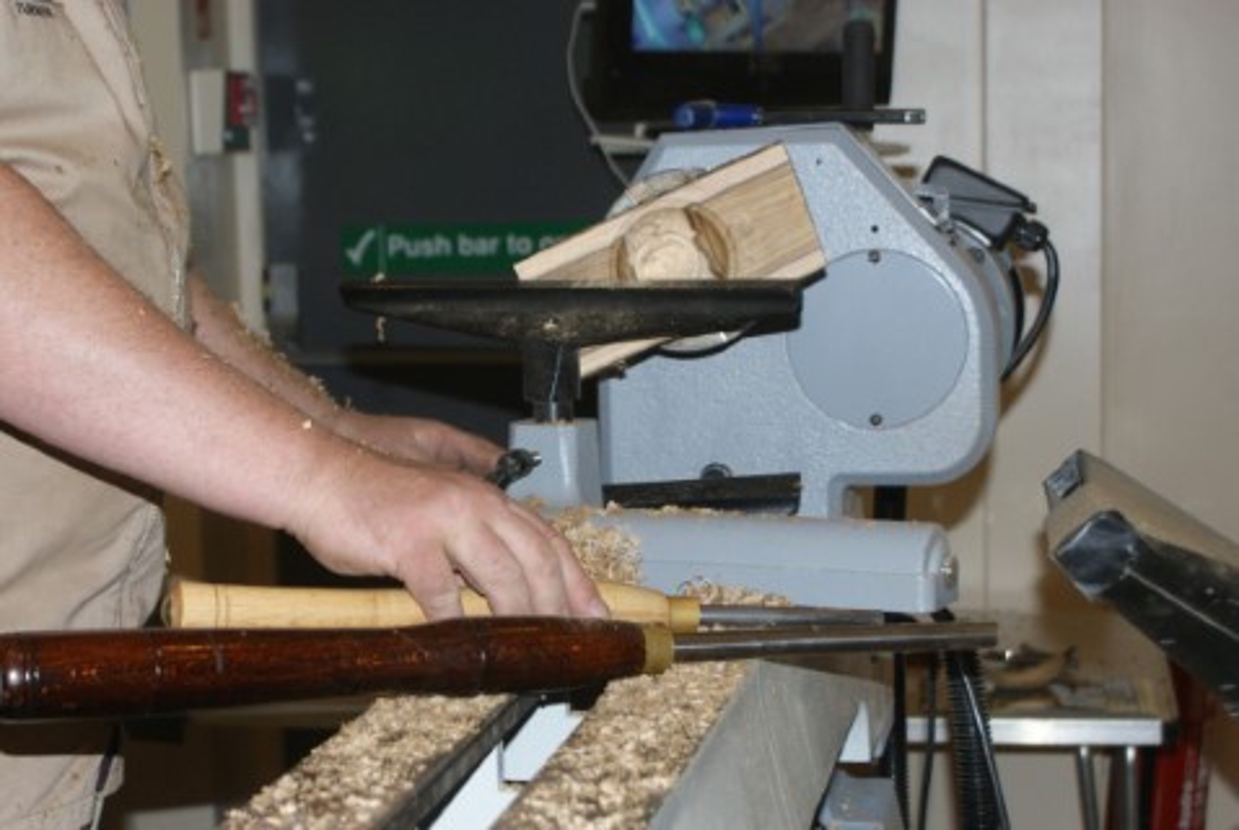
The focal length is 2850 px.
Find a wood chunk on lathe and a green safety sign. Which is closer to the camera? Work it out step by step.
Wood chunk on lathe: at (693, 239), depth ≈ 201.8 cm
Green safety sign: at (444, 247), depth ≈ 335.1 cm
Compare the depths: 201.8 < 335.1
Answer: wood chunk on lathe
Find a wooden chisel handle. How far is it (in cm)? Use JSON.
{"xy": [377, 605], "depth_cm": 159.3}
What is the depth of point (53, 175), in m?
1.770
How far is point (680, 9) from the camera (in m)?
3.165
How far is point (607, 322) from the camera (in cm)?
196.9
